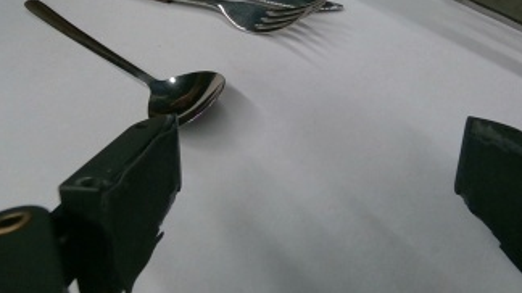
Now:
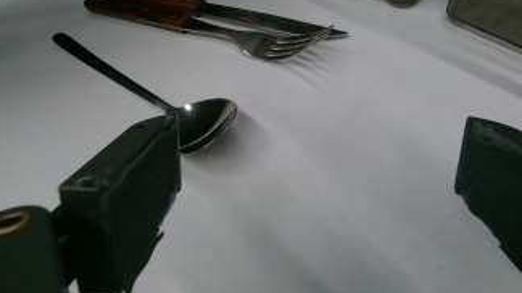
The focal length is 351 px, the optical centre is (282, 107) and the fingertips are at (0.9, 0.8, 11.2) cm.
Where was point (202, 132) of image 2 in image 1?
[187, 106]
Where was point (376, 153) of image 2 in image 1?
[371, 133]
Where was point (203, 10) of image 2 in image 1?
out of view
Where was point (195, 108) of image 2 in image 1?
[180, 81]
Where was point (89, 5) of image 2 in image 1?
out of view
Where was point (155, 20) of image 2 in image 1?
out of view
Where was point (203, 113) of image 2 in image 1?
[189, 86]
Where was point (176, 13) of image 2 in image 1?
out of view
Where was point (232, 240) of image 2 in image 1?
[219, 222]
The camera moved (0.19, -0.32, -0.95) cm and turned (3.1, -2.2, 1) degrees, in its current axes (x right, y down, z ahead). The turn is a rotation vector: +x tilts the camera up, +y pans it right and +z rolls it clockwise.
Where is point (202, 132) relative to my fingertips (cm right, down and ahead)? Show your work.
In image 1: (187, 106)
Lens distortion: small
Without the rotation = (187, 106) rotated by (-3.1, 2.2, -1) degrees = (201, 126)
Disparity in y = 126 − 132 = -6 px, too small to triangulate
Depth by eye ≈ 16.3 cm
Right of the camera = (x − centre x) × depth / focal length = (202 − 282) × 16.3 / 351 = -3.7 cm
Down from the camera = (y − centre y) × depth / focal length = (132 − 107) × 16.3 / 351 = 1.2 cm
From the fingertips = (right, down, depth) − fingertips = (-3.7, 1.2, 16.3) − (0.9, 0.8, 11.2) = (-4.6, 0.4, 5.1) cm
Between the fingers? no
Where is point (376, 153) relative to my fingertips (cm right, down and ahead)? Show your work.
In image 1: (371, 133)
Lens distortion: small
Without the rotation = (371, 133) rotated by (-3.1, 2.2, -1) degrees = (387, 151)
Disparity in x = 387 − 376 = 11 px
Pixels from centre = 387 − 282 = 105 px
Depth = (focal length × move right − pixels from centre × move ahead) / disparity = (351 × 0.19 − 105 × (-0.95)) / 11 = (66.69 − (-99.75)) / 11 = 166.44 / 11 = 15.1 cm
Right of the camera = (x − centre x) × depth / focal length = (376 − 282) × 15.1 / 351 = 4.0 cm
Down from the camera = (y − centre y) × depth / focal length = (153 − 107) × 15.1 / 351 = 2.0 cm
From the fingertips = (right, down, depth) − fingertips = (4.0, 2.0, 15.1) − (0.9, 0.8, 11.2) = (3.1, 1.2, 3.9) cm
Between the fingers? no
